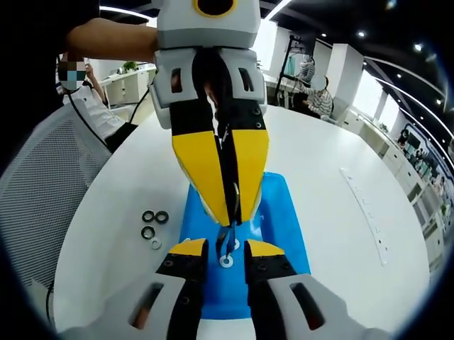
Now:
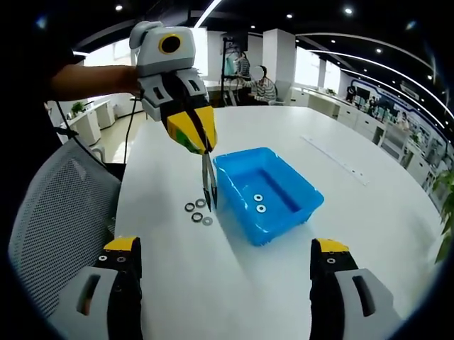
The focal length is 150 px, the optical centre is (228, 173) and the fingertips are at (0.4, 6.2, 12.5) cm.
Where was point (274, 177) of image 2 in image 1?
[274, 220]
